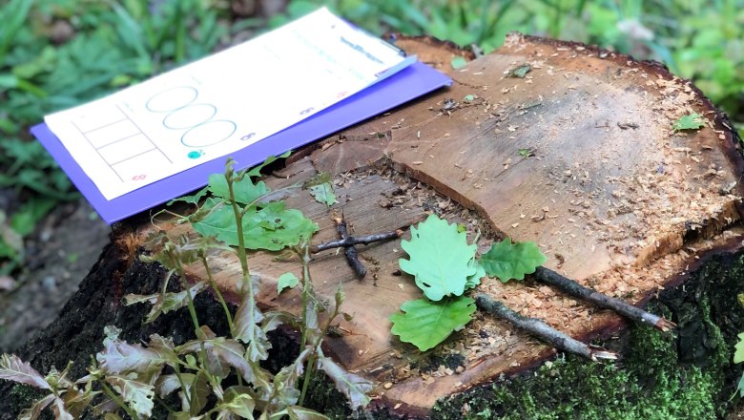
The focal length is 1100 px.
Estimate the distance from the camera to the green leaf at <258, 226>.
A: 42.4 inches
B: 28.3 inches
B
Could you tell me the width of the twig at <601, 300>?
0.3 inches
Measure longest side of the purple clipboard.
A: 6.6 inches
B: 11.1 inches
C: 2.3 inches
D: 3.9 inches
B
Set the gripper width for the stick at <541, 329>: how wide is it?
0.3 inches
